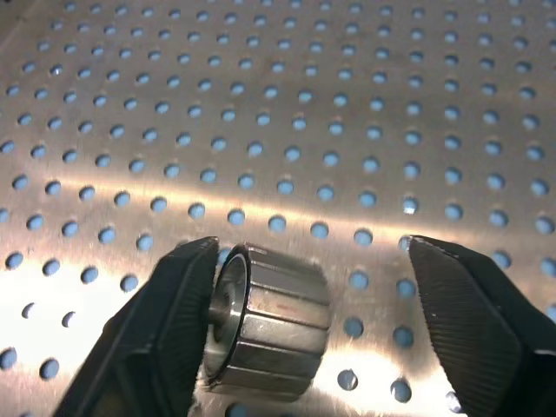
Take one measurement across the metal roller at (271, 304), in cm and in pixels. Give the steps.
Physical size ≈ 3.7 cm
Edge pixels: (254, 391), (282, 254)
Apparent size = √((282 − 254)² + (391 − 254)²) = 140 px
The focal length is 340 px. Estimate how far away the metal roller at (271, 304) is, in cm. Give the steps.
Depth = focal length × physical size ÷ apparent size = 340 × 3.7 ÷ 140 = 9.0 cm
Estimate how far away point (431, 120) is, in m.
0.14
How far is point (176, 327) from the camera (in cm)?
6.5
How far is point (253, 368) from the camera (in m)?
0.08
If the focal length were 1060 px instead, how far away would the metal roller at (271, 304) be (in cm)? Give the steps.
Depth = focal length × physical size ÷ apparent size = 1060 × 3.7 ÷ 140 = 28.0 cm
